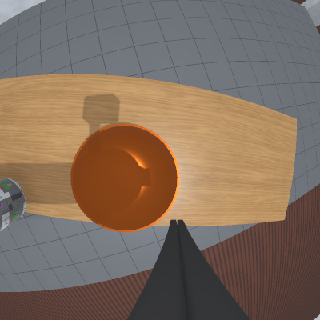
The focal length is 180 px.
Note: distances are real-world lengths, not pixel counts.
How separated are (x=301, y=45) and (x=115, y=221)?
2.066 ft

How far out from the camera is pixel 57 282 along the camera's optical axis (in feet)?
0.851

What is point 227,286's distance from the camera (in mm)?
1145

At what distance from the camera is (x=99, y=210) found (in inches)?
9.57

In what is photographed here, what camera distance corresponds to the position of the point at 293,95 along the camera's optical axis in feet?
1.044

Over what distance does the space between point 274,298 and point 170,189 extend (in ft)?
7.186

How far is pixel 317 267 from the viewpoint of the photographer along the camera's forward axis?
139.6 centimetres

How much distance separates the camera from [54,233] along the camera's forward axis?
257 millimetres

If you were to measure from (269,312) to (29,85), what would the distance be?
8.831ft

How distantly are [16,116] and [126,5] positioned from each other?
28.3 cm

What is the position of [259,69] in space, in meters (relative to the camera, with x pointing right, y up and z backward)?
(0.203, 0.192, -0.300)

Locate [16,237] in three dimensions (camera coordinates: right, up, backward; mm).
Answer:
(-278, -143, -244)

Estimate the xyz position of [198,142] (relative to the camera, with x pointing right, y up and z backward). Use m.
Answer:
(0.061, 0.028, -0.285)

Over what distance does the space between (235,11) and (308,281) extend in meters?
2.885

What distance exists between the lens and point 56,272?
25.9cm

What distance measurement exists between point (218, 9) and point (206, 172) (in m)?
0.350

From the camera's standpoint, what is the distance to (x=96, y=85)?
0.255m

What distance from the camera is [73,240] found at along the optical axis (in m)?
0.263
